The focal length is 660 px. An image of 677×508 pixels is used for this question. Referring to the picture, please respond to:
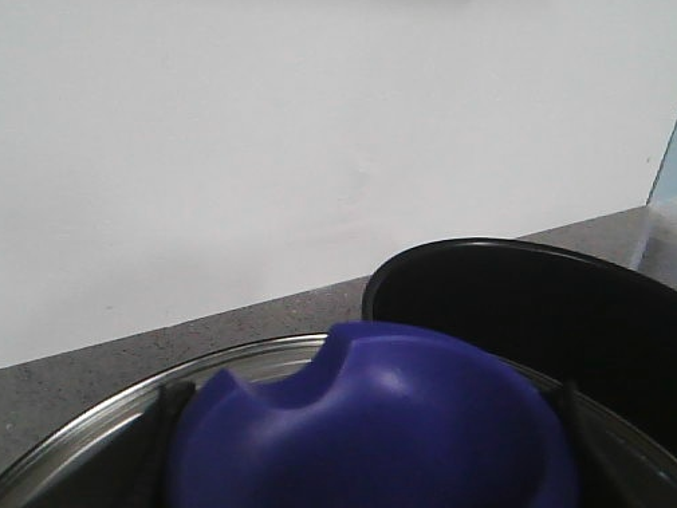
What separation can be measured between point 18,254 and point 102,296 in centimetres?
6.2

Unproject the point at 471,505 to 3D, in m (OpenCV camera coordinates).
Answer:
(0.016, 0.031, 0.081)

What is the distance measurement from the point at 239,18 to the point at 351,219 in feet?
0.614

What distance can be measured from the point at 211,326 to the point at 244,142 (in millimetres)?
133

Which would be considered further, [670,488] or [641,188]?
[641,188]

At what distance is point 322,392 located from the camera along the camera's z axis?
89mm

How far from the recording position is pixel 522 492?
81mm

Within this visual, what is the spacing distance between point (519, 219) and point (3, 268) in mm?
468

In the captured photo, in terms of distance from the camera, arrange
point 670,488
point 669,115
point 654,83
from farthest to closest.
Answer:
point 669,115
point 654,83
point 670,488

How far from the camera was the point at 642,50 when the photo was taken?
0.650m

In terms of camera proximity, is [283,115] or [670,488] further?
[283,115]

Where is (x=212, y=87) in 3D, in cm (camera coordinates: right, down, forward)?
(-7.5, -10.0, 40.1)

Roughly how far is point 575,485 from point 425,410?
21 millimetres

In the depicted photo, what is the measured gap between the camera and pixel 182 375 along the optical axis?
0.180 meters

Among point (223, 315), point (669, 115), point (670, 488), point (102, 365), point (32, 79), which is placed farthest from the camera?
point (669, 115)

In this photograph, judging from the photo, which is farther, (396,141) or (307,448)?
(396,141)

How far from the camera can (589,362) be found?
35.1 cm

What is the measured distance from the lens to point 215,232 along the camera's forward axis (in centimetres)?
45.5

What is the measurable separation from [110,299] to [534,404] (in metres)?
0.387

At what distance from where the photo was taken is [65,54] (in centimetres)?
34.6

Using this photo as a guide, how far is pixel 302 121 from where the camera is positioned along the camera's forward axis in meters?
0.451

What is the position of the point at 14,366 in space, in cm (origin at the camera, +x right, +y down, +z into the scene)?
(-19.7, 6.8, 41.8)

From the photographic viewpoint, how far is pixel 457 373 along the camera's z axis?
3.65 inches
